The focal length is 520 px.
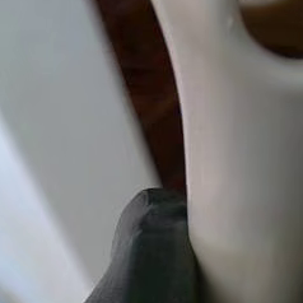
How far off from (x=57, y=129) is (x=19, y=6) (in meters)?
0.117

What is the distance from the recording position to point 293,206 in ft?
0.213

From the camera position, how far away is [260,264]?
0.070 m

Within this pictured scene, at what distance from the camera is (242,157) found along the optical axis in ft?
0.202

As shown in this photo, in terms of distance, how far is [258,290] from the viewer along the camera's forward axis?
7.3 centimetres

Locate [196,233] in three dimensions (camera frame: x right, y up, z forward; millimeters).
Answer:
(6, -11, 71)

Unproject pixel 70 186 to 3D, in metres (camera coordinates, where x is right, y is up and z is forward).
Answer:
(-0.082, -0.037, 0.546)

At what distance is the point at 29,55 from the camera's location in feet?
1.581

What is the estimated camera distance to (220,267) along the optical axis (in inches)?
2.82

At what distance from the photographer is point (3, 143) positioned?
1.600 feet

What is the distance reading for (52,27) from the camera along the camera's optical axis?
0.494m

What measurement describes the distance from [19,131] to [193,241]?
0.436 m
